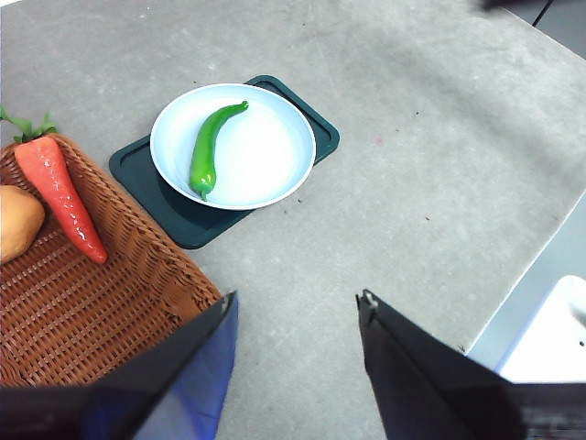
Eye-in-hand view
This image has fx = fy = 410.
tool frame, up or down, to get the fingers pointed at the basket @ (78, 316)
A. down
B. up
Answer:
A. down
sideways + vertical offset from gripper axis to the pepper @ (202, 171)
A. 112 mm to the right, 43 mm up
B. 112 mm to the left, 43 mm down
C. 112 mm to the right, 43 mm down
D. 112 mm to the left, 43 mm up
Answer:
B. 112 mm to the left, 43 mm down
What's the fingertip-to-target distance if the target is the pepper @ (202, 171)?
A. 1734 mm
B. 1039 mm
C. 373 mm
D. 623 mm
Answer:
C. 373 mm
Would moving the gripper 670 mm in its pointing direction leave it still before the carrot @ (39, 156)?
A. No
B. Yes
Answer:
A. No
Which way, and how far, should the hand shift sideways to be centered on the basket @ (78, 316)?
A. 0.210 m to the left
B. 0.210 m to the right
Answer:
A. 0.210 m to the left
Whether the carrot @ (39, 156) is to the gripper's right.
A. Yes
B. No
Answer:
B. No
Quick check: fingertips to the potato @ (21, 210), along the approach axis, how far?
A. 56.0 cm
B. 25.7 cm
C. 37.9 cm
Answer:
B. 25.7 cm
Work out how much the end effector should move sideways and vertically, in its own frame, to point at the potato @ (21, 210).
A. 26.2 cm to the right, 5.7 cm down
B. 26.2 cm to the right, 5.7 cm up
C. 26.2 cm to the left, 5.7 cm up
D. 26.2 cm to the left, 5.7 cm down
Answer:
D. 26.2 cm to the left, 5.7 cm down
